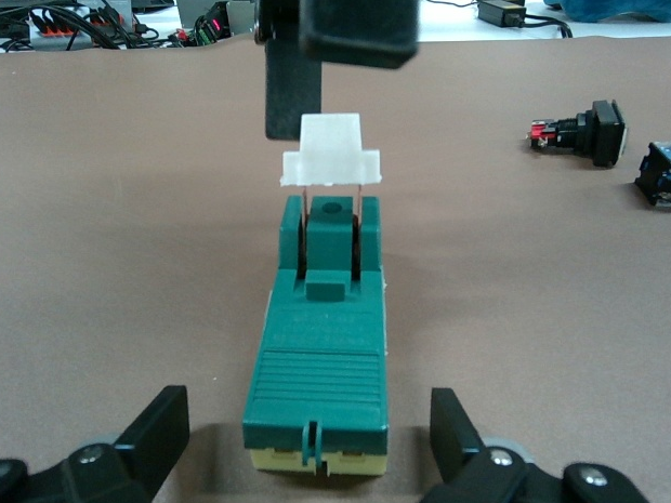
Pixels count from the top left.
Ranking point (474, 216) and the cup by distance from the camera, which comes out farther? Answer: No cup in view.
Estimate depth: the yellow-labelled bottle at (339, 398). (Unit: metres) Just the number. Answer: Not found.
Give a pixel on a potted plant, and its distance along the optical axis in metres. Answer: No potted plant in view.
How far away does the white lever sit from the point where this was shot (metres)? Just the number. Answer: 0.190
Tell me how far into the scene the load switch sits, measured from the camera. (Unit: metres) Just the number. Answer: 0.138
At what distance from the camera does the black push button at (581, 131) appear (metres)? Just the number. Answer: 0.305
